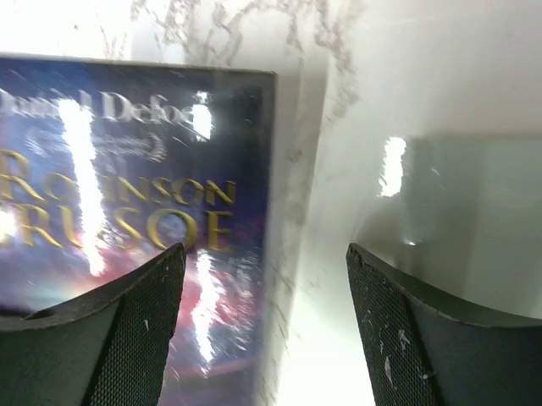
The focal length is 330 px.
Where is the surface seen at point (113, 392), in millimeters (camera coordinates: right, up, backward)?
(-38, -46, -79)

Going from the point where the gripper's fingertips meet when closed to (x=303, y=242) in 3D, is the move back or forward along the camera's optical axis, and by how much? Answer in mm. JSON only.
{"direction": "forward", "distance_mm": 23}

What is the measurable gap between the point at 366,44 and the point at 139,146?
0.109 metres

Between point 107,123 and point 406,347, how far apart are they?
0.145m

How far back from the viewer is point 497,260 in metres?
0.120

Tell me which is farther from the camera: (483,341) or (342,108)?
(342,108)

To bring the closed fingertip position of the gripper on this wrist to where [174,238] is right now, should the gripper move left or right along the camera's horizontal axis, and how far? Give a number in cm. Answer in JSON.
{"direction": "left", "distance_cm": 4.3}

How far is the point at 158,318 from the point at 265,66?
13.1cm

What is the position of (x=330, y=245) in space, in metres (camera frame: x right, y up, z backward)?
(0.030, -0.020, -0.162)

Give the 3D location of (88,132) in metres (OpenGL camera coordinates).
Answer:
(-0.081, 0.032, -0.148)

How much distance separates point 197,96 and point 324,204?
7.7cm

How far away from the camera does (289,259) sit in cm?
17.9

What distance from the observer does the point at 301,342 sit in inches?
7.12

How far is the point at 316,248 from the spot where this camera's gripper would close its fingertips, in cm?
3.1

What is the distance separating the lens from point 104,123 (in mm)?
148

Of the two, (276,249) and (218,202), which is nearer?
(218,202)

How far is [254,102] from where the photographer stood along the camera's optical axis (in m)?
0.149

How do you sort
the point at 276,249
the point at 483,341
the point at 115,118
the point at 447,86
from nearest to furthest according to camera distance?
the point at 483,341 → the point at 447,86 → the point at 115,118 → the point at 276,249

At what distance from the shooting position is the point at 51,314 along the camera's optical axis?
0.075m

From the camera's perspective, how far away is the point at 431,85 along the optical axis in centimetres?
12.6

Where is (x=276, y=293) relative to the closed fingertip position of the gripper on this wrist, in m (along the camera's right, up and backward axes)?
(0.006, -0.030, -0.038)

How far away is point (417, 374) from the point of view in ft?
0.261

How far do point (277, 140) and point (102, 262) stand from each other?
106 mm

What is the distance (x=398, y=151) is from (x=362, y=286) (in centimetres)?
5.7

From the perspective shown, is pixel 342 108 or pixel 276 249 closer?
pixel 342 108

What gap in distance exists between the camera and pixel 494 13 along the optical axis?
0.365 ft

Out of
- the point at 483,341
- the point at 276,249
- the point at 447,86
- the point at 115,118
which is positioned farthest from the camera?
the point at 276,249
